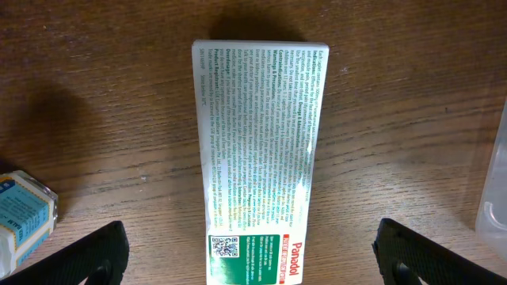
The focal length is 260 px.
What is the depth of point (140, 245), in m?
0.156
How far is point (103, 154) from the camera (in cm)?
13.4
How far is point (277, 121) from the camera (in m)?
0.103
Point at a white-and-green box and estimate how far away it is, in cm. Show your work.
Position in the image: (261, 158)
Opposite edges: (201, 162), (313, 162)
Span in pixels = 313 - 201 = 112 px
Real span ≈ 4.7 cm
Depth = focal length * real span / span in pixels = 260 * 4.7 / 112 = 10.9 cm
